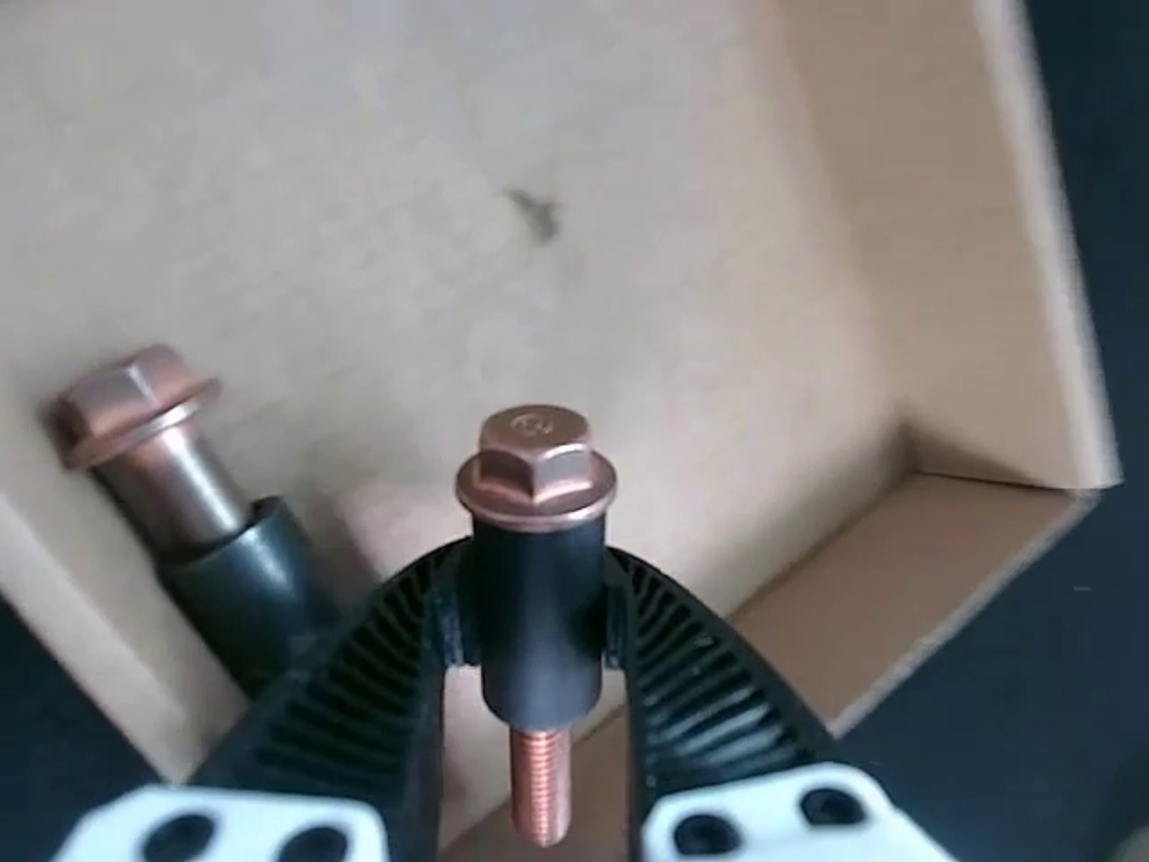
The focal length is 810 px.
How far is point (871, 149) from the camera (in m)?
0.18
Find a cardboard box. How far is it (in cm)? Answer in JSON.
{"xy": [756, 232], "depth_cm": 18.8}
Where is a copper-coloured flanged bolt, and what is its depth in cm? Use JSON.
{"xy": [126, 413], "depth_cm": 11.9}
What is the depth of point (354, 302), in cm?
14.6
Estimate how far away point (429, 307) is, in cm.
15.3
